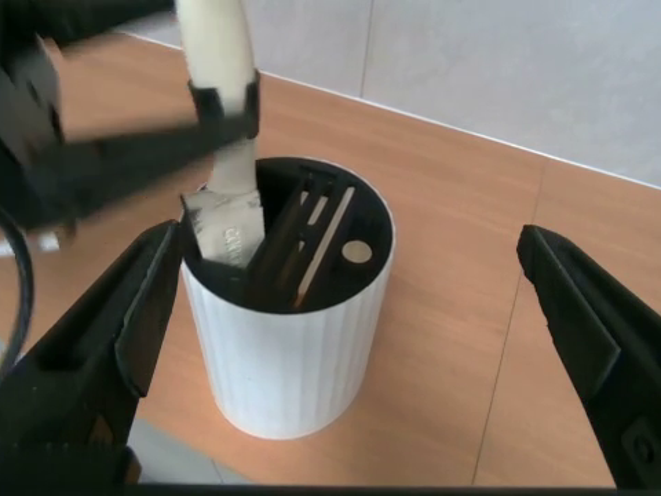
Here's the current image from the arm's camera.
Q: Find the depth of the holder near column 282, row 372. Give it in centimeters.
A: About 30.9 cm.
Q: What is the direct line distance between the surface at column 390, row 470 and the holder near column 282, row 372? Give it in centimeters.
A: Around 15.9 cm.
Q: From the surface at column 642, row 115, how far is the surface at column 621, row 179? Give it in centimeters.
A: Close to 11.0 cm.
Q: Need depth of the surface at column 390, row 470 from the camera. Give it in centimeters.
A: Close to 38.9 cm.
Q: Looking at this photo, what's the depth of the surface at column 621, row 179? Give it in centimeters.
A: That's 67.0 cm.
